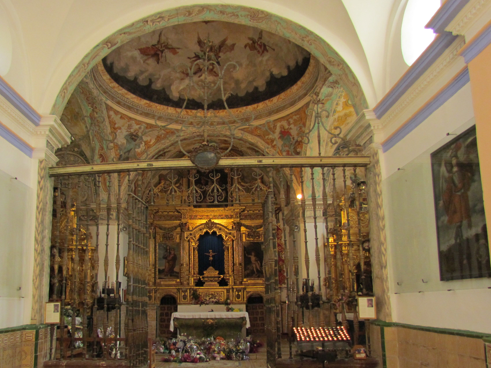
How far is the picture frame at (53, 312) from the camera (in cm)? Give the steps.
Edges: (52, 302), (52, 323)
Physical size ≈ 32.5 cm
Size in the image = 323 - 302 = 21 px
Focal length ≈ 420 px
Depth = focal length · physical size / size in the image = 420 · 32.5 / 21 = 650.0 cm
